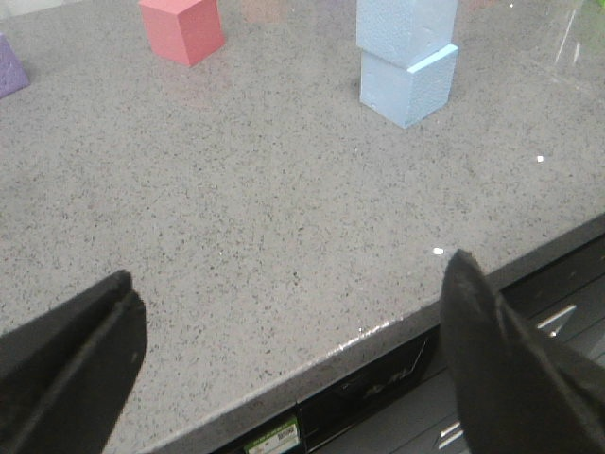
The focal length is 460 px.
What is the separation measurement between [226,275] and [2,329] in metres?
0.151

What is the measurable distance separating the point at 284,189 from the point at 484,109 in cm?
21.1

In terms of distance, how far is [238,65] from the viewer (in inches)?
20.66

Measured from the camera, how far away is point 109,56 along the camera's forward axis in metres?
0.556

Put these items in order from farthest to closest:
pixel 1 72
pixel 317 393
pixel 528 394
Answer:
1. pixel 1 72
2. pixel 317 393
3. pixel 528 394

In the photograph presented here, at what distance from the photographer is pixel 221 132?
44.3cm

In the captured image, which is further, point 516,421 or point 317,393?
point 317,393

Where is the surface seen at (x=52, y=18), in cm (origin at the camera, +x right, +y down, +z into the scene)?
(-34.1, -25.5, 63.6)

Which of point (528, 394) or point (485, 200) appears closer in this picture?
point (528, 394)

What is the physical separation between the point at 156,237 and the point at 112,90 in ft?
0.752

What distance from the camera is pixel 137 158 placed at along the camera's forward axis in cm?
42.5

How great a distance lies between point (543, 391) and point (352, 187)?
12.38 inches

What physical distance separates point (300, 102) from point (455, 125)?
151 millimetres

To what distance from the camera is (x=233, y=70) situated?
1.703 ft

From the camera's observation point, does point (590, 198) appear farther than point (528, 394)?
Yes

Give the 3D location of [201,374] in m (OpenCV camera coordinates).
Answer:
(-0.062, 0.102, 0.284)

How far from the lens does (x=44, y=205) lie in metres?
0.390

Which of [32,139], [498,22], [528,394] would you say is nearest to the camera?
[528,394]

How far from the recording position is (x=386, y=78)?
1.357 ft

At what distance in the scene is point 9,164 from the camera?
0.429 m

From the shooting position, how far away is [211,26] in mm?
529

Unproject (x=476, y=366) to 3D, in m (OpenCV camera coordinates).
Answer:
(0.033, 0.030, 0.089)

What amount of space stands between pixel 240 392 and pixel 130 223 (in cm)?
16.8
